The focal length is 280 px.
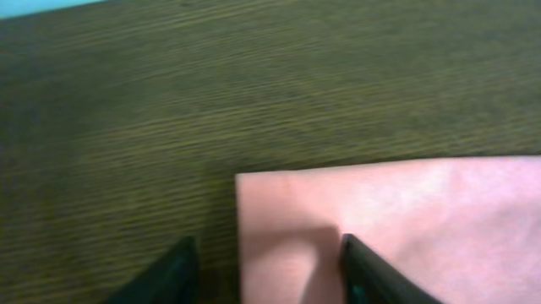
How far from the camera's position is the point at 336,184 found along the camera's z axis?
0.11m

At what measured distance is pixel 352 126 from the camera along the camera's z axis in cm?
12.1

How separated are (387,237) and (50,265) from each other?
0.13 meters

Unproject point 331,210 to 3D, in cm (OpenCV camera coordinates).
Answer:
(2.3, 2.2, 10.5)

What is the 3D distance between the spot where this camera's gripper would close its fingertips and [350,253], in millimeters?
28

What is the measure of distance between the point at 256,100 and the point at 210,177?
0.134 ft

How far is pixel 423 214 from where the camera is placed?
10.4 cm

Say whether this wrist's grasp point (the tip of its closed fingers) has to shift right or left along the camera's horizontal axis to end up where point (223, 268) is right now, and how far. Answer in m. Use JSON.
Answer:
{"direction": "left", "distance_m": 0.017}

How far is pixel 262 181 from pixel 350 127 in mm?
46

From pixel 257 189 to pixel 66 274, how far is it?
0.261 feet

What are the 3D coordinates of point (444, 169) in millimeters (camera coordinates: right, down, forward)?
(70, 7, 111)

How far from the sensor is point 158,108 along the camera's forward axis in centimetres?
12.7

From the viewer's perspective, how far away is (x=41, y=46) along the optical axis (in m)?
0.14

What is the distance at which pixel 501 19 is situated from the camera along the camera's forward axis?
139 mm

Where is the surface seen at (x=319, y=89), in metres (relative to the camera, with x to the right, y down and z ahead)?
(0.022, -0.029, 0.128)

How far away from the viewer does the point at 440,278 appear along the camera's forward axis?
9.8 centimetres

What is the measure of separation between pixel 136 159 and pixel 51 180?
3.7cm

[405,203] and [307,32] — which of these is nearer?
[405,203]

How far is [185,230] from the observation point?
0.354ft

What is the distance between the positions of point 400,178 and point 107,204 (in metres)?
0.12

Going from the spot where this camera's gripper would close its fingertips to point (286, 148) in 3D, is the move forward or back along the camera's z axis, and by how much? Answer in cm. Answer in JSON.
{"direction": "forward", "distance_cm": 2.4}

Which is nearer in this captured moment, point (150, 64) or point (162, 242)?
point (162, 242)

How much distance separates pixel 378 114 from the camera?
123 mm

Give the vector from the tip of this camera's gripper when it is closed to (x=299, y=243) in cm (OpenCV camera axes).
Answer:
(1.1, 0.0, 0.6)

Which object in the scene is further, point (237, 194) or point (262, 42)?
point (262, 42)
